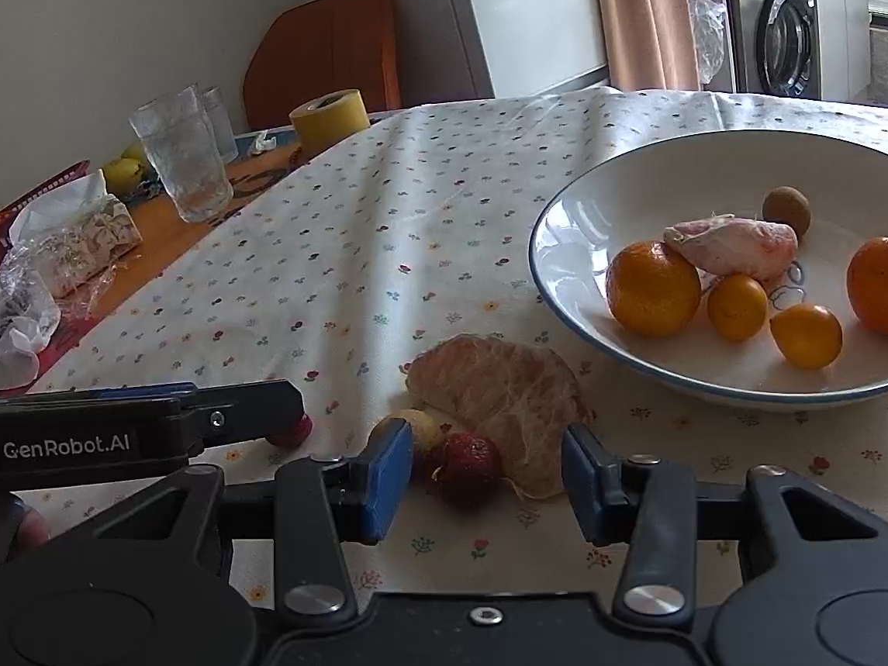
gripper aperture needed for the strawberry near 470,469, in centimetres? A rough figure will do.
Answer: 2cm.
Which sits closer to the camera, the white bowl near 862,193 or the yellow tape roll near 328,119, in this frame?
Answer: The white bowl.
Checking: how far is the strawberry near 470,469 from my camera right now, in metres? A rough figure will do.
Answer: 0.18m.
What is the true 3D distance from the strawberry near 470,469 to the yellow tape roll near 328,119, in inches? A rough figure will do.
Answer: 19in.
